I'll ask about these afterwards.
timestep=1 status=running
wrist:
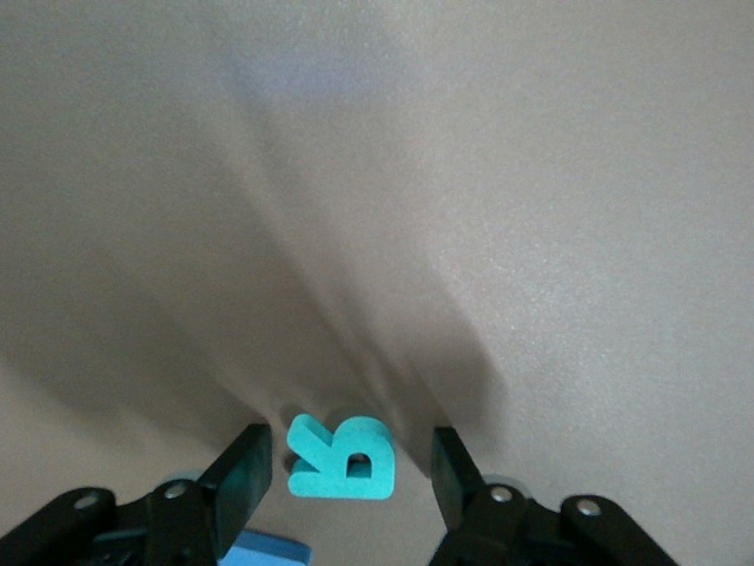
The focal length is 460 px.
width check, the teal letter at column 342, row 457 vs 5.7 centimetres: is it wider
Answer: no
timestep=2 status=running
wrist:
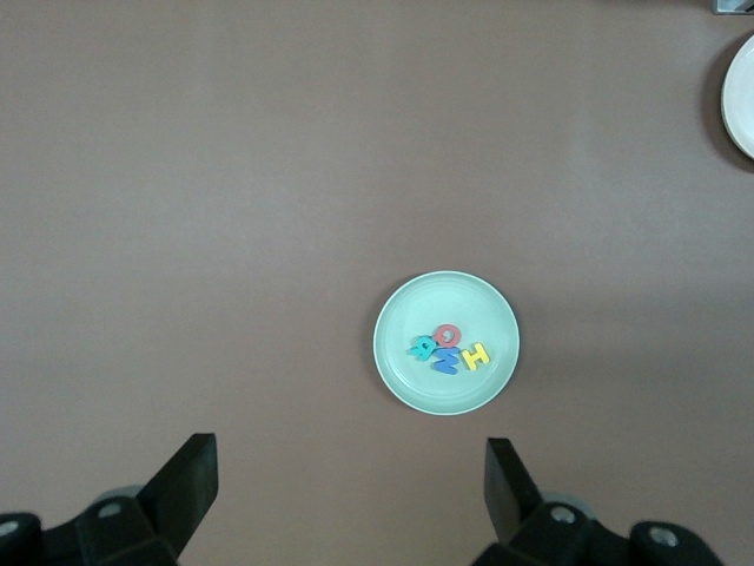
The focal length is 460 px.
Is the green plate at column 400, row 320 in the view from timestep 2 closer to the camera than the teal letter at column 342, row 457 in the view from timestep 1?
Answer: no
